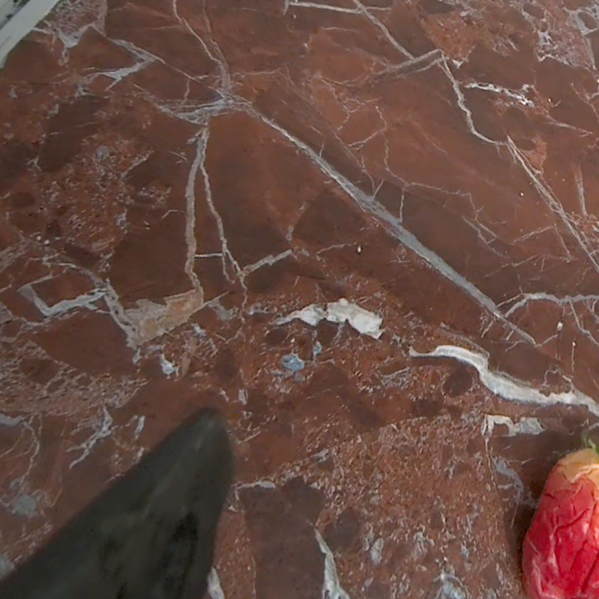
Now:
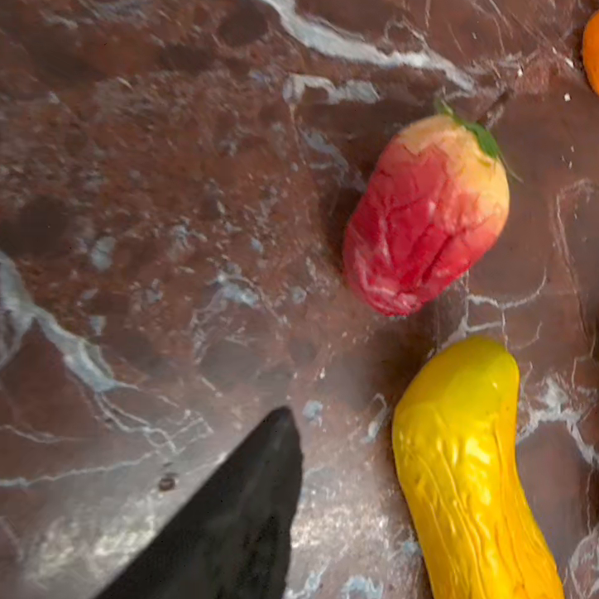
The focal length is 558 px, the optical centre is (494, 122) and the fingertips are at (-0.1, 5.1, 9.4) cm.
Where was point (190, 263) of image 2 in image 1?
[424, 563]
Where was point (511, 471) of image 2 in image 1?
out of view
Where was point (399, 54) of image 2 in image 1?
[554, 394]
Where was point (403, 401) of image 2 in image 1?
out of view
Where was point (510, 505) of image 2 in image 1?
out of view
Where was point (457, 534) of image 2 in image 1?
out of view
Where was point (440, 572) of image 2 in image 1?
out of view
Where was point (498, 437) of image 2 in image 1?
out of view
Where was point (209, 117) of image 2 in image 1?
[438, 450]
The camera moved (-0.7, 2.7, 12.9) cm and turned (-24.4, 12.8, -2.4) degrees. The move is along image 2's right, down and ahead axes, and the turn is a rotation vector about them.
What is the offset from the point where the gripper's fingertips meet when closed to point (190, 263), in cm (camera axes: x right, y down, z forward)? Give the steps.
Same point in image 1: (424, 563)
Lens distortion: small
Corrected for the turn = (424, 563) rotated by (24.4, -12.8, 2.4) degrees = (306, 267)
Shift in x = 306 - 190 = 116 px
Pixels from centre = 306 - 494 = -188 px
Depth = (focal length · move right - pixels from centre · move ahead) / shift = (558 · (-0.7) - (-188) · 12.9) / 116 = (-390.6 - (-2425.2)) / 116 = 2034.6 / 116 = 17.5 cm
Right of the camera ≈ -9.5 cm
Down from the camera ≈ 4.2 cm
From the fingertips = (right, down, depth) - fingertips = (-9.5, 4.2, 17.5) - (-0.1, 5.1, 9.4) = (-9.4, -0.9, 8.1) cm
Between the fingers? no
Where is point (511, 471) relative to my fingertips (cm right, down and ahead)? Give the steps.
Same point in image 1: out of view, so can't triangulate
Estimated depth ≈ 19.4 cm
Right of the camera ≈ 0.6 cm
Down from the camera ≈ 11.3 cm
From the fingertips = (right, down, depth) - fingertips = (0.6, 11.3, 19.4) - (-0.1, 5.1, 9.4) = (0.7, 6.2, 10.0) cm
Between the fingers? no
